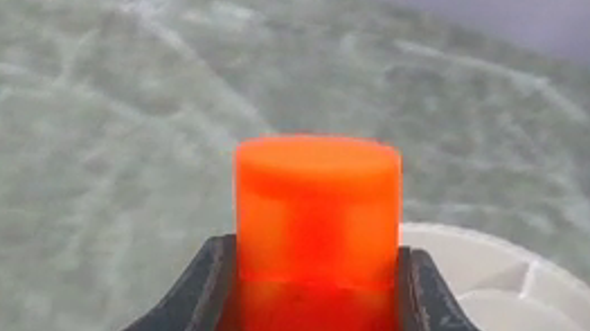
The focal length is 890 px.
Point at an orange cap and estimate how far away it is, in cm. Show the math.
Position in the image: (318, 199)
Endpoints: (237, 246), (397, 246)
Size in the image = 397 - 237 = 160 px
Actual size ≈ 2.5 cm
Distance = focal length · actual size / size in the image = 890 · 2.5 / 160 = 13.9 cm
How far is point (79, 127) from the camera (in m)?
0.409
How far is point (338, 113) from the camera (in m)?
0.474
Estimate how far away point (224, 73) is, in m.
0.466
